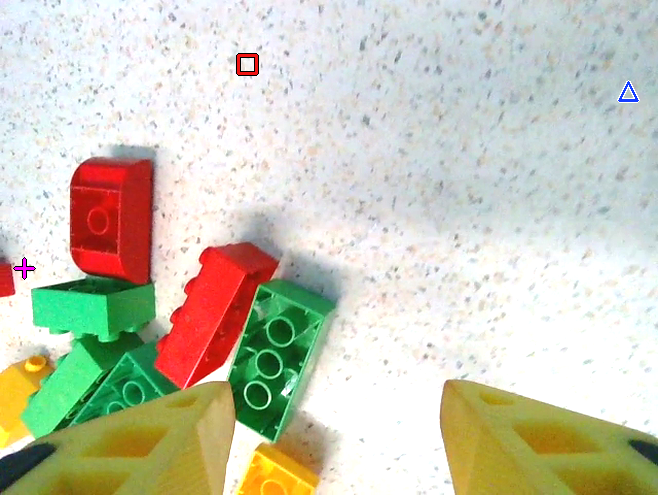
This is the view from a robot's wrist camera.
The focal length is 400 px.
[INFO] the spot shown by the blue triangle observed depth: 14 cm
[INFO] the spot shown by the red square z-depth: 19 cm
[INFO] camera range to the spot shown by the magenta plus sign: 24 cm
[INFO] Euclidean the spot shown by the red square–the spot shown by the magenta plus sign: 18 cm
